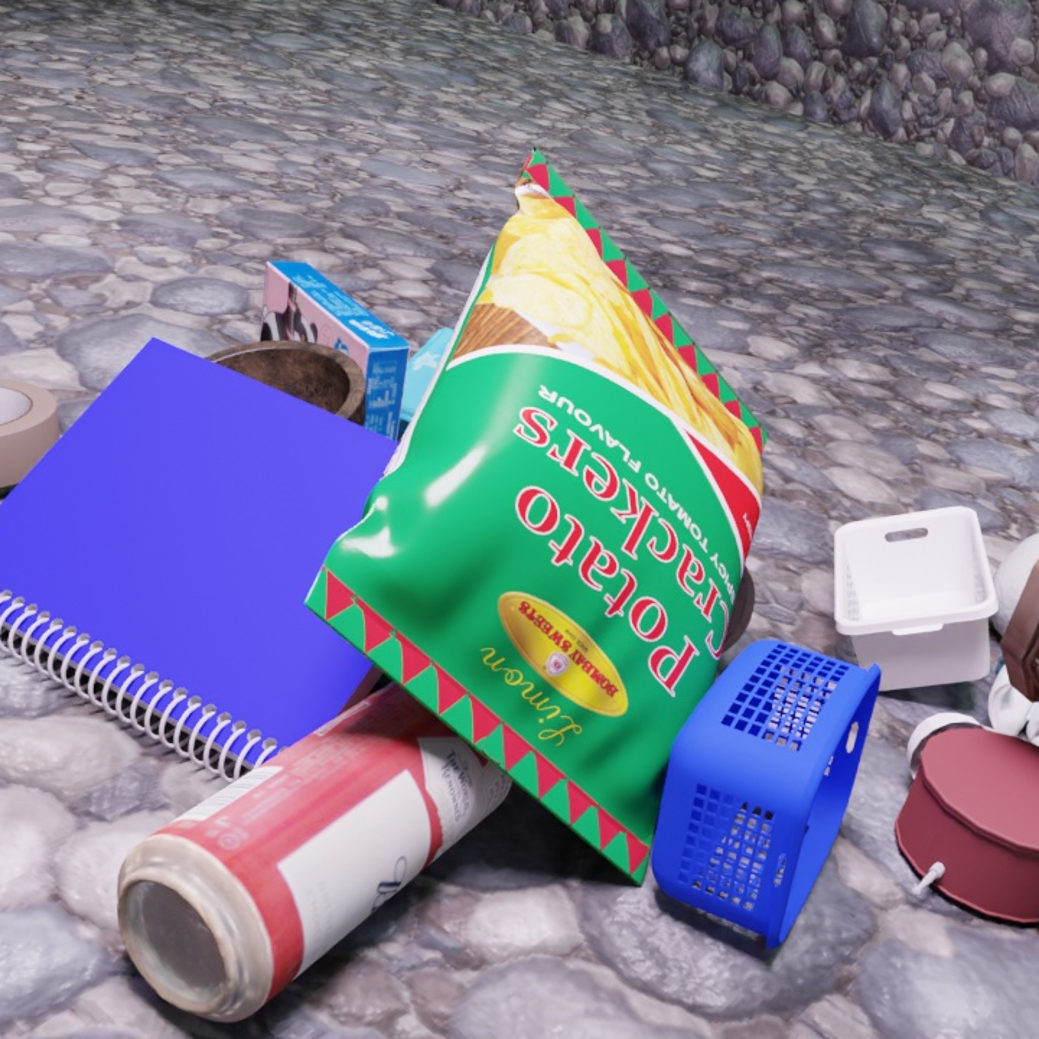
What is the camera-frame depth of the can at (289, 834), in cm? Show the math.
Edge pixels: (141, 975), (443, 722)
Actual size across the view ≈ 14.5 cm
Size in pixels = √((443 - 141)² + (975 - 722)²) = 394 px
Focal length ≈ 1320 px
Depth = focal length × actual size / size in pixels = 1320 × 14.5 / 394 = 48.6 cm
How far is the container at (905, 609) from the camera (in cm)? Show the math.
Edge pixels: (915, 511), (915, 688)
Actual size across the view ≈ 9.7 cm
Size in pixels = 688 - 511 = 177 px
Depth = focal length × actual size / size in pixels = 1320 × 9.7 / 177 = 72.3 cm
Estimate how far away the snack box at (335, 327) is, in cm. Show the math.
Edge pixels: (267, 262), (396, 437)
Actual size across the view ≈ 14.0 cm
Size in pixels = √((396 - 267)² + (437 - 262)²) = 217 px
Depth = focal length × actual size / size in pixels = 1320 × 14.0 / 217 = 85.2 cm
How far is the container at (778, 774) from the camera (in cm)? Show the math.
Edge pixels: (794, 644), (714, 918)
Actual size across the view ≈ 11.6 cm
Size in pixels = √((794 - 714)² + (918 - 644)²) = 285 px
Depth = focal length × actual size / size in pixels = 1320 × 11.6 / 285 = 53.7 cm
